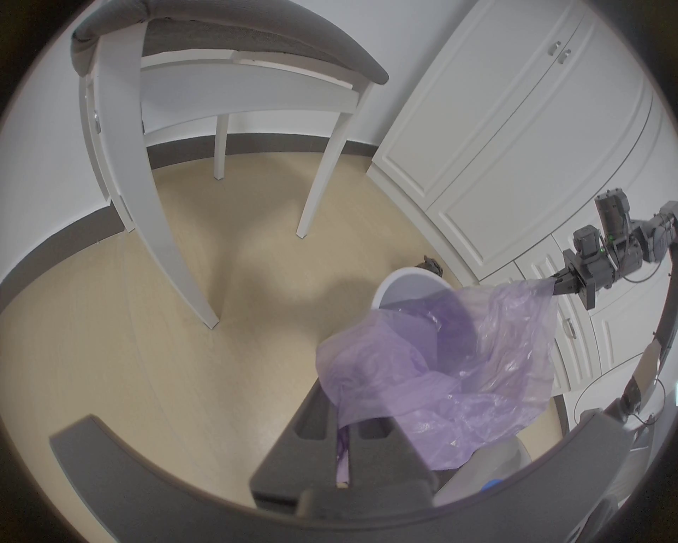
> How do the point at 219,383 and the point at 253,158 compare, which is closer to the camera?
point at 219,383
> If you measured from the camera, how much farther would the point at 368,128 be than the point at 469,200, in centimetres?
28.8
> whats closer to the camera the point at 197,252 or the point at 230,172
point at 197,252
